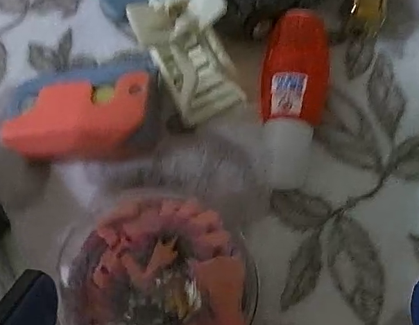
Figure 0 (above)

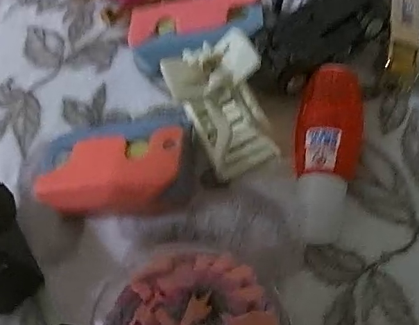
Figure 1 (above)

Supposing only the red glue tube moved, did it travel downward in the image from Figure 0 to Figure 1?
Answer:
Yes
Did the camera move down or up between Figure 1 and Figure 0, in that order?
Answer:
Down
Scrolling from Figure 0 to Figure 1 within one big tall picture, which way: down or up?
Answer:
Up
